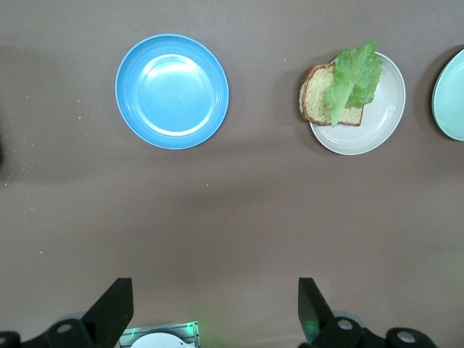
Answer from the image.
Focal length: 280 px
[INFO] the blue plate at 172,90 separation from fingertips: 0.43 m.
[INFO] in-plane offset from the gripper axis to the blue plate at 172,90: Left: 0.10 m, then up: 0.19 m.
